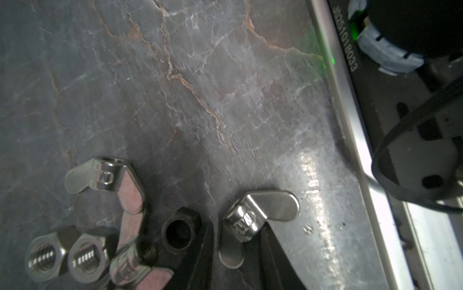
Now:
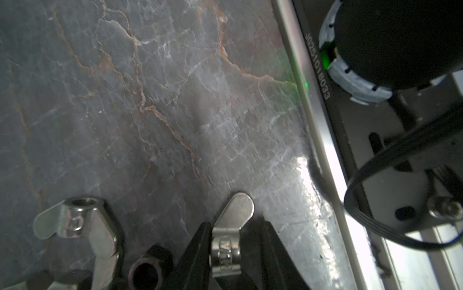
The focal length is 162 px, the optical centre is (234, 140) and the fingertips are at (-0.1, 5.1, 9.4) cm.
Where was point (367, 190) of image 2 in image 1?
[393, 157]
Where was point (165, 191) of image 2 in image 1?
[190, 156]
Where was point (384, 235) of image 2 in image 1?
[410, 200]
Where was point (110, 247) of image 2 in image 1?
[138, 203]
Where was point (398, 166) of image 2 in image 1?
[426, 135]
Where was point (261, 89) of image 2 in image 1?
[287, 60]
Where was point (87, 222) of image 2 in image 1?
[117, 177]
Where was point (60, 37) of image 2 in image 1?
[91, 7]
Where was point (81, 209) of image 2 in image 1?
[112, 164]
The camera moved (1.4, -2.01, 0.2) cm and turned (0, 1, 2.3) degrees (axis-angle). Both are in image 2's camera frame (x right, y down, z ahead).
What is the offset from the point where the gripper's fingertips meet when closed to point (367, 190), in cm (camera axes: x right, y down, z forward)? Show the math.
Match in image 1: (393, 157)
Lens distortion: small
Without the rotation = (393, 157) rotated by (0, -1, -2.3) degrees = (388, 150)
Disparity in y = 150 - 190 = -40 px
Pixels from centre = 150 - 140 = 10 px
Depth = (focal length * move down - pixels from centre * move ahead) / disparity = (162 * (-2.01) - 10 * 0.2) / (-40) = (-325.62 - 2) / (-40) = -327.62 / (-40) = 8.2 cm
Right of the camera = (x - centre x) * depth / focal length = (367 - 234) * 8.2 / 162 = 6.7 cm
Down from the camera = (y - centre y) * depth / focal length = (190 - 140) * 8.2 / 162 = 2.5 cm
From the fingertips = (right, down, depth) - fingertips = (6.7, 2.5, 8.2) - (-0.1, 5.1, 9.4) = (6.8, -2.6, -1.2) cm
Is that point where the fingertips would close? no
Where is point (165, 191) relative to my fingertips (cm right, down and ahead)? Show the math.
Match in image 1: (190, 156)
Lens distortion: small
Without the rotation = (190, 156) rotated by (0, -1, -2.3) degrees = (188, 158)
Disparity in y = 158 - 191 = -33 px
Pixels from centre = 158 - 140 = 18 px
Depth = (focal length * move down - pixels from centre * move ahead) / disparity = (162 * (-2.01) - 18 * 0.2) / (-33) = (-325.62 - 3.6) / (-33) = -329.22 / (-33) = 10.0 cm
Right of the camera: about -4.3 cm
Down from the camera: about 3.0 cm
From the fingertips = (right, down, depth) - fingertips = (-4.3, 3.0, 10.0) - (-0.1, 5.1, 9.4) = (-4.2, -2.1, 0.6) cm
Is that point where the fingertips would close? no
